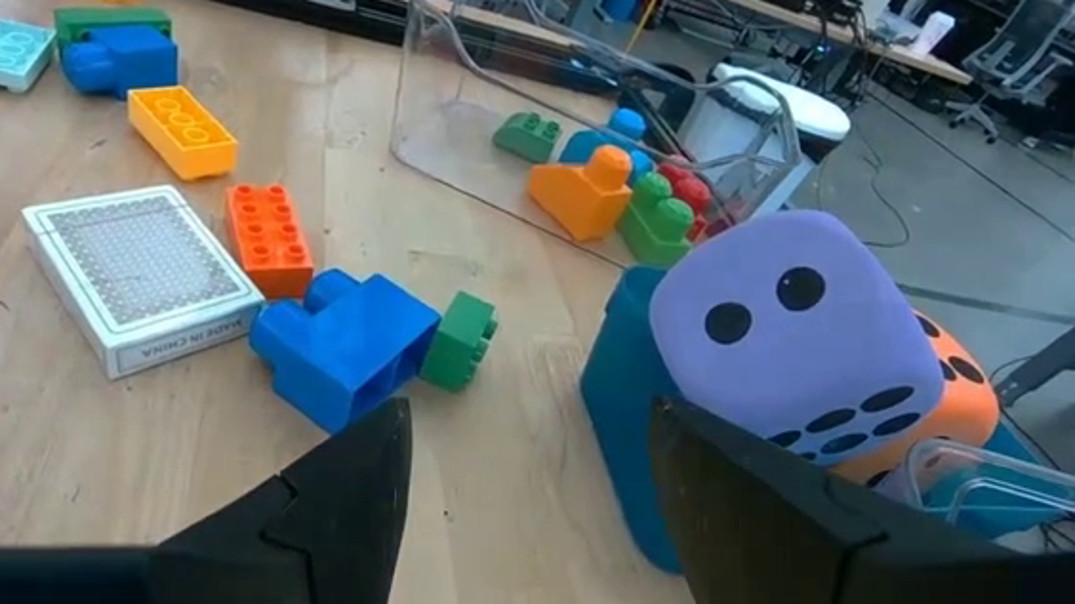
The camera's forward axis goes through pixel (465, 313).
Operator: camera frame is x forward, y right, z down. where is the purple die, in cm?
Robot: (20.4, 11.0, 1.4)
